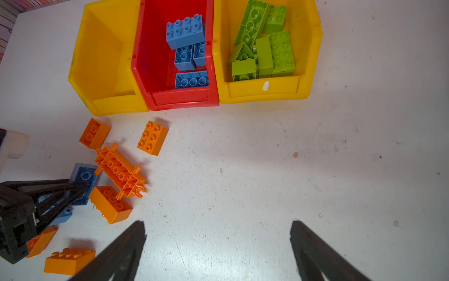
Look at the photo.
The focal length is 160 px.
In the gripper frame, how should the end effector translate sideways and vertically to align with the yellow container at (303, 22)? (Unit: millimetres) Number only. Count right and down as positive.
110, -121
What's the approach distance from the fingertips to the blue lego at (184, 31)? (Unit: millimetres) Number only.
240
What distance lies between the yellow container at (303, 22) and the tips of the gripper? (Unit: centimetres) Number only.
23.4
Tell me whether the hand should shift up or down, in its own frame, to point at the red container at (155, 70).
up
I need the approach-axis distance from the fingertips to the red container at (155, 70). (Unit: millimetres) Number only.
222
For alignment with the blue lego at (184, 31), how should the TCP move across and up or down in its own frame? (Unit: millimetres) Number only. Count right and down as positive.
-46, -120
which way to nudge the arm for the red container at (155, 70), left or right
left
